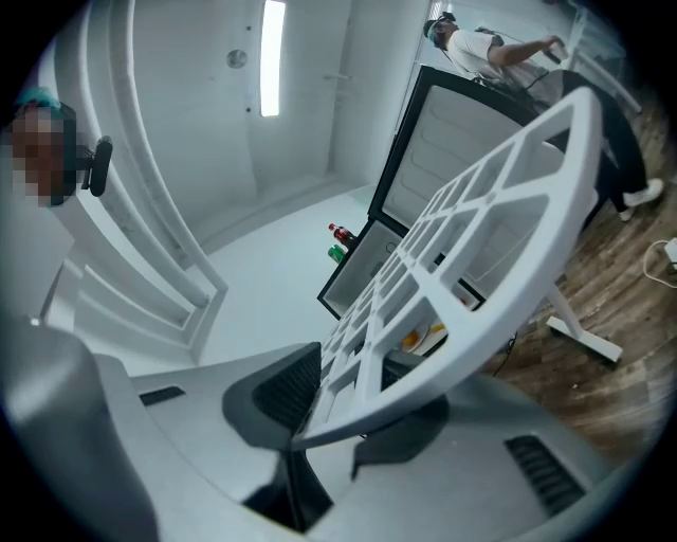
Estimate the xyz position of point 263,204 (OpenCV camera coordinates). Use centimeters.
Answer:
(-105.7, -89.5, 202.8)

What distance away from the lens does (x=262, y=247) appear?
1.546 m

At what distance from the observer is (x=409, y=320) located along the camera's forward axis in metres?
0.065

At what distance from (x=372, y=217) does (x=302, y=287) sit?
1003 millimetres

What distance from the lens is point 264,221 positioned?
1.802 meters

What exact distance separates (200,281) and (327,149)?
2.696 m

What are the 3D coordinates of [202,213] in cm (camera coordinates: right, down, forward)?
(-173.9, -70.5, 160.5)

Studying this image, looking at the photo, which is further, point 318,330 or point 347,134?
point 347,134

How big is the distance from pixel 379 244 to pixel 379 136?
222.2 cm

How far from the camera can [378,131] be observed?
73.52 inches

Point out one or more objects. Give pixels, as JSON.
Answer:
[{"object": "shelf", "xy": [476, 265]}]

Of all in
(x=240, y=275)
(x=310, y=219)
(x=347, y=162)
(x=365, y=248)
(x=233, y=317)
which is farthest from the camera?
(x=347, y=162)

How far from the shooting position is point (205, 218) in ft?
5.517

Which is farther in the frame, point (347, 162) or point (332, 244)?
point (347, 162)

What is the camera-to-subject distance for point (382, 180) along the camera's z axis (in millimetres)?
386

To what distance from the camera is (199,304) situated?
1.025 m

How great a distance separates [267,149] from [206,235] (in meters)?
1.356

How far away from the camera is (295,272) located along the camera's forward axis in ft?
4.617
